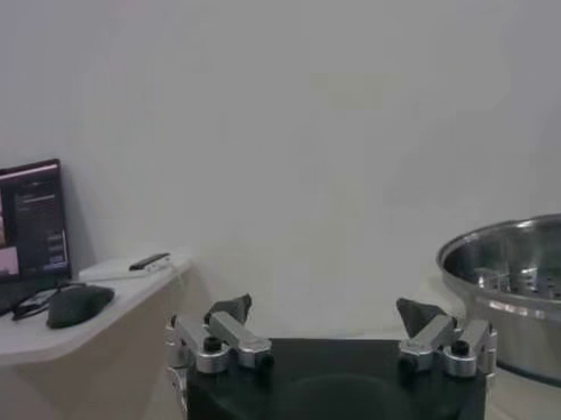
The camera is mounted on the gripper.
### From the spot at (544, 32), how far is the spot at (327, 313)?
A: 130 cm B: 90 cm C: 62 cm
C

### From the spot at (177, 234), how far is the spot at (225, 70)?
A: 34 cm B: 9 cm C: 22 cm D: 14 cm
A

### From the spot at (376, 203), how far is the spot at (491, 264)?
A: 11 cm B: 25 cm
B

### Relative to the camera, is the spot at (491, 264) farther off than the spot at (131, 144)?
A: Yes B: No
B

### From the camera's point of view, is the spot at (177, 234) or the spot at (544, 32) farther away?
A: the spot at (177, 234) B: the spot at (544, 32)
A

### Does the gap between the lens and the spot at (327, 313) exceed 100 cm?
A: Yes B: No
B

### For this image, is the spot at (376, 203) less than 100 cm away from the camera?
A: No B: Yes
B

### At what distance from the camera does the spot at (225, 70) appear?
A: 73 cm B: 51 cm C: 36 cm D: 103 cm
A

